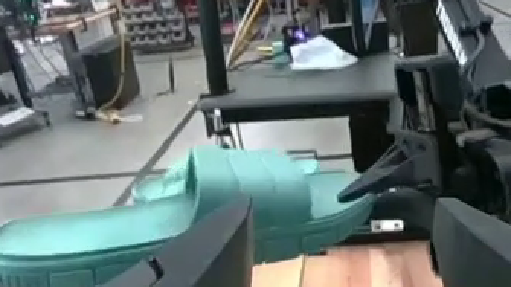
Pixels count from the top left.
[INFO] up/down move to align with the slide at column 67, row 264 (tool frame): 15 centimetres down
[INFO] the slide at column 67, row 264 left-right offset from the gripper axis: 17 centimetres left
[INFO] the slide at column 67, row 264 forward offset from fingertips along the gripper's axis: 19 centimetres
